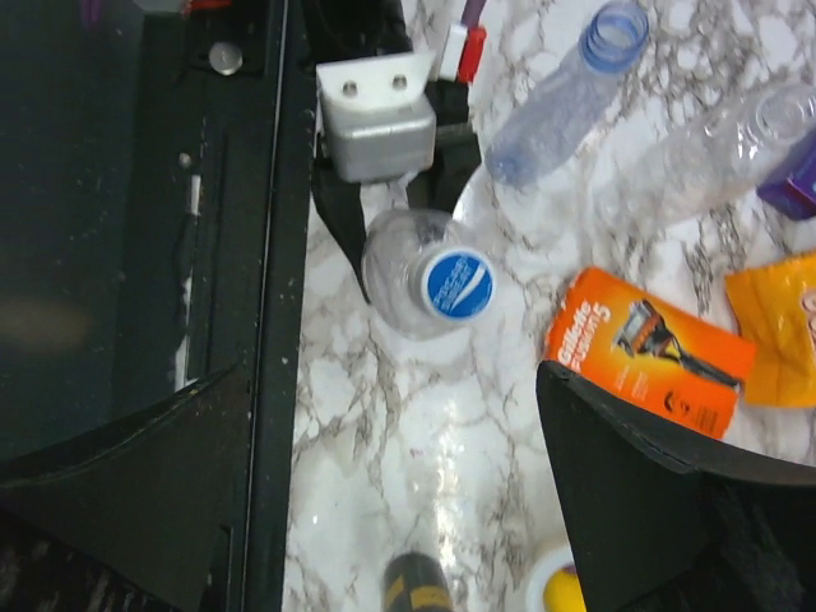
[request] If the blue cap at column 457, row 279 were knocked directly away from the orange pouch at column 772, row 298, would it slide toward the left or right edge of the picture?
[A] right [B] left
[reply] B
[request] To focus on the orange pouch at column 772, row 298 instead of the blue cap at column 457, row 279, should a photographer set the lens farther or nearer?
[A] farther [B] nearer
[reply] A
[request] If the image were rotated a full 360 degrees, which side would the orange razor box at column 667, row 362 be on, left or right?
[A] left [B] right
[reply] B
